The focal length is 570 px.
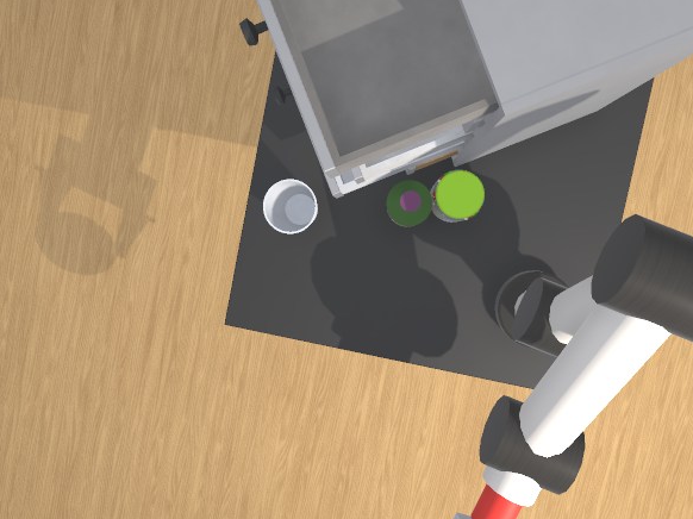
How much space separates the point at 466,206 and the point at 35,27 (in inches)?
70.63

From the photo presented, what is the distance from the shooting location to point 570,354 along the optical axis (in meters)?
0.644

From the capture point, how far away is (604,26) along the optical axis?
21.20 inches

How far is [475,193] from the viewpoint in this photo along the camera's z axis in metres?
0.857

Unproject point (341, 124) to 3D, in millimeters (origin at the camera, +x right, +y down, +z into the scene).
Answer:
(-6, -150, 641)

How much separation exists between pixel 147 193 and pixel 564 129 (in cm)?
144.5

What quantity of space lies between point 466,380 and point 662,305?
1427 millimetres

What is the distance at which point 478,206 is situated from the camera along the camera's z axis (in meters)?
0.857

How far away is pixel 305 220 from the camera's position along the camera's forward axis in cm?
99.2

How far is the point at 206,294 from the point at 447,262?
1.179 meters

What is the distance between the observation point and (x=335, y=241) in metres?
0.994

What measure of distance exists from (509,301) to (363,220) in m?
0.279

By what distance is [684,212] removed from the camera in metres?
1.831

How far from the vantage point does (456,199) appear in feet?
2.819

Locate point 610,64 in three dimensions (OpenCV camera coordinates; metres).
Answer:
(0.250, -0.184, 0.539)

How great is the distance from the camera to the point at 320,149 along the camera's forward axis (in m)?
0.576

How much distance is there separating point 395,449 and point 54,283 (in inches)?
51.16

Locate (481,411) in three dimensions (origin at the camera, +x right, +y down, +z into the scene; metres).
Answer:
(0.452, 0.507, 1.907)
